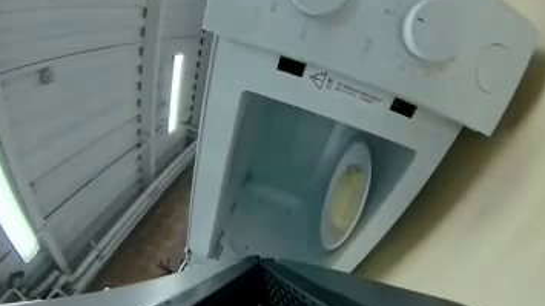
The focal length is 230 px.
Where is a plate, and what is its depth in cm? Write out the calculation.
Position in the image: (347, 196)
Opposite edges: (328, 250), (363, 143)
Size in pixels = sqrt((363 - 328)**2 + (250 - 143)**2) = 113 px
Physical size ~ 15.3 cm
Distance from the camera = focal length * physical size / size in pixels = 230 * 15.3 / 113 = 31.1 cm
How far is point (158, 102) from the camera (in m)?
3.16
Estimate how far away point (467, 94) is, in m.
0.14
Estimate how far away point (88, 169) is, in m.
2.24
